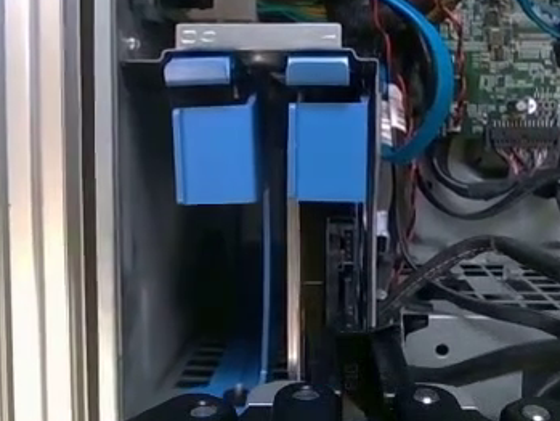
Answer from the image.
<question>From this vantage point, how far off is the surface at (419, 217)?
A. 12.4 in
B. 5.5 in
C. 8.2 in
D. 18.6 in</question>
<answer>A.</answer>
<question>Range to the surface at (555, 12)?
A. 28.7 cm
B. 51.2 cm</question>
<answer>A.</answer>
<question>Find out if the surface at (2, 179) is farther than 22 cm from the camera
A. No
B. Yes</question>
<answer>B.</answer>
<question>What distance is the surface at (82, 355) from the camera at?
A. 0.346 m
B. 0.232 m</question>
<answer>A.</answer>
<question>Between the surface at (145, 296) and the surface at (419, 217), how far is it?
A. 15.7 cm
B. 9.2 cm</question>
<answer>A.</answer>
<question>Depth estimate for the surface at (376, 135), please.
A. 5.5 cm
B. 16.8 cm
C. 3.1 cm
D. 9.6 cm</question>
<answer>B.</answer>
